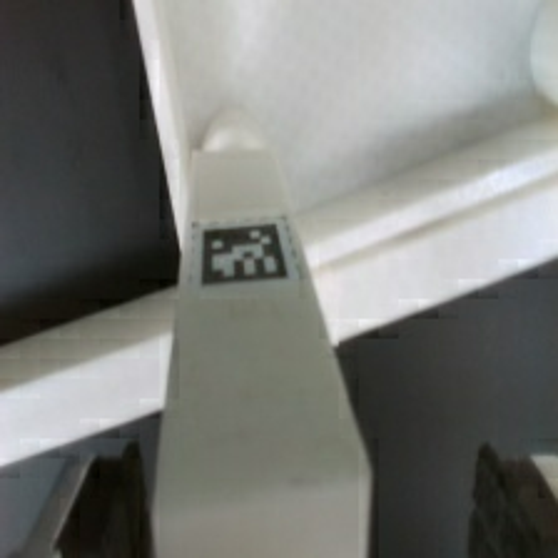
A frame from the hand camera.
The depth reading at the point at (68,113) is 7 inches.
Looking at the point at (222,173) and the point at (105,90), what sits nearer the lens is the point at (222,173).
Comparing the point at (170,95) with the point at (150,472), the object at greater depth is the point at (150,472).
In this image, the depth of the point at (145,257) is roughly 8 inches.
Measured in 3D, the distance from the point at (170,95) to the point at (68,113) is 2 inches.
